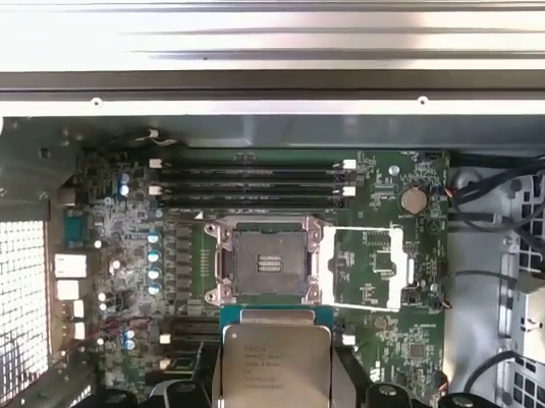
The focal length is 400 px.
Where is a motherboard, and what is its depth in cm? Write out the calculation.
Pixel: (196, 230)
Edge pixels: (97, 268), (442, 277)
Apparent size = sqrt((442 - 97)**2 + (277 - 268)**2) = 345 px
Physical size ~ 27.8 cm
Distance from the camera = focal length * physical size / apparent size = 400 * 27.8 / 345 = 32.2 cm
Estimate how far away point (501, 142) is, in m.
0.301
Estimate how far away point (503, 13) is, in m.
0.164
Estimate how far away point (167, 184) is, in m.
0.318
